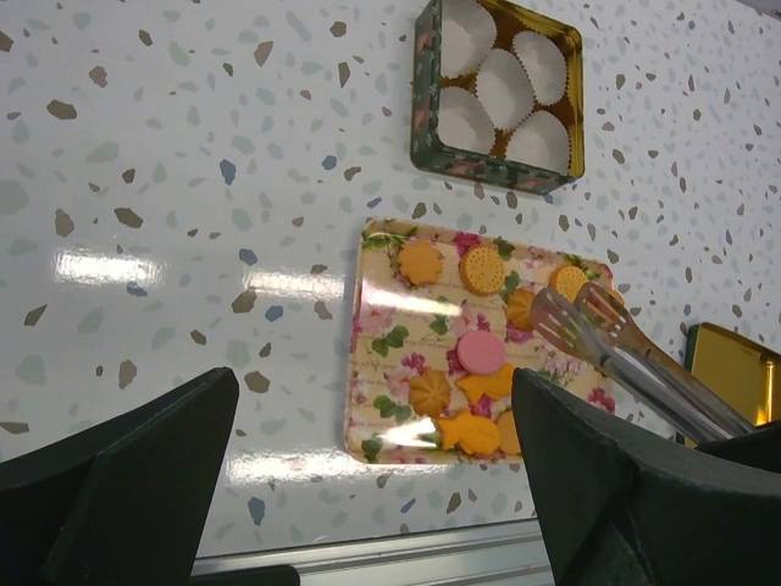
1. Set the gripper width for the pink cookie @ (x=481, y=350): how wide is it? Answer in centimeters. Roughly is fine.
4
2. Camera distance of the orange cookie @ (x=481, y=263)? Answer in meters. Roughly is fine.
0.46
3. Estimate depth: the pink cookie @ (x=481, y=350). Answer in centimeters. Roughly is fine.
44
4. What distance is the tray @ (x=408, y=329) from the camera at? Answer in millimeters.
433
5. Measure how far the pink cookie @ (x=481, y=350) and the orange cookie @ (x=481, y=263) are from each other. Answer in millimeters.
85
